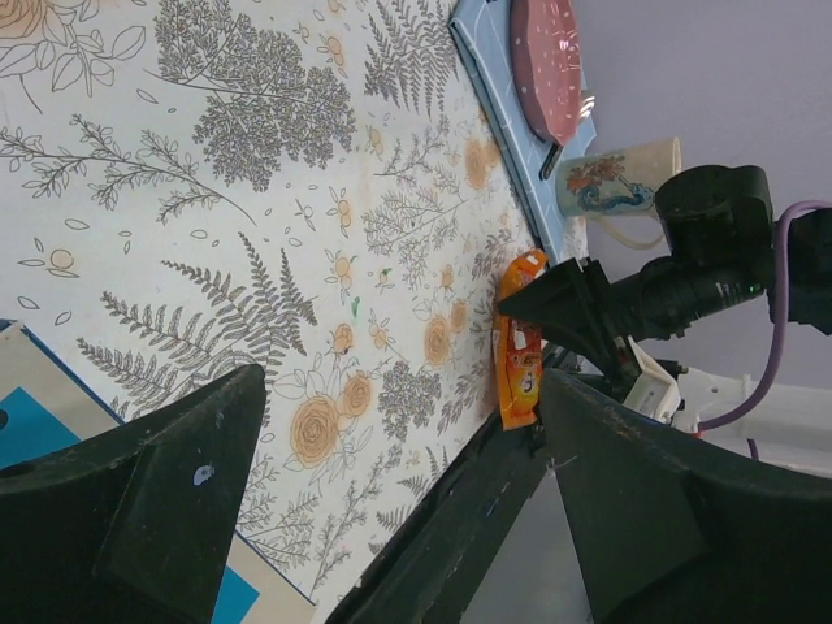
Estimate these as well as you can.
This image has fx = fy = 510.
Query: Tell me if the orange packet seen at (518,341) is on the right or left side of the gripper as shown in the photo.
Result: right
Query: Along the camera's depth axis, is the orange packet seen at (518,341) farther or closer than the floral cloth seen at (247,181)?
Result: farther
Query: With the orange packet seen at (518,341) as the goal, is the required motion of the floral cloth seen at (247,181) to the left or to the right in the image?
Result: right
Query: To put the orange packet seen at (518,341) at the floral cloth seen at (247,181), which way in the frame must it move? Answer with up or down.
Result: up
